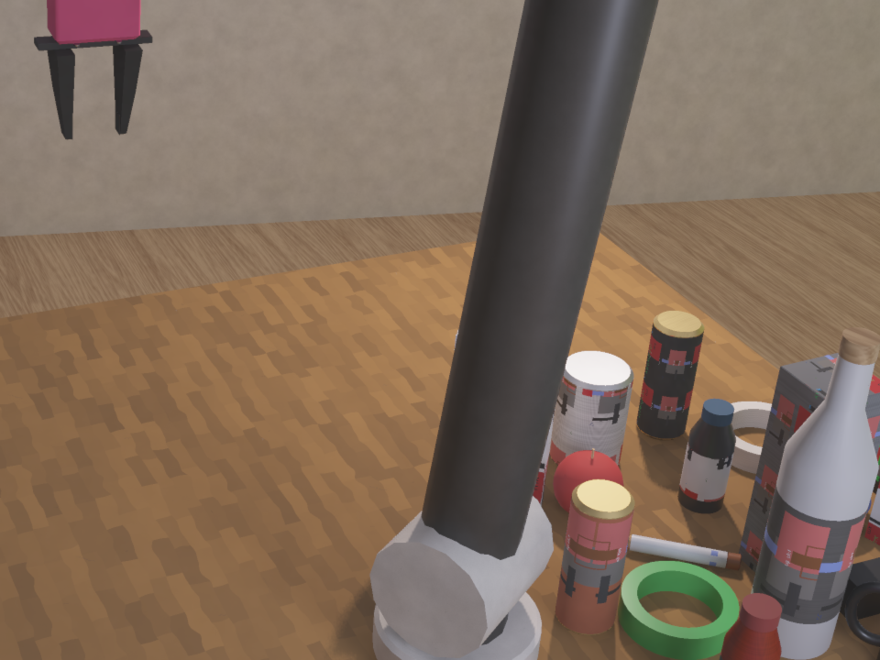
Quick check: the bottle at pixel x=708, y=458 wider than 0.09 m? no
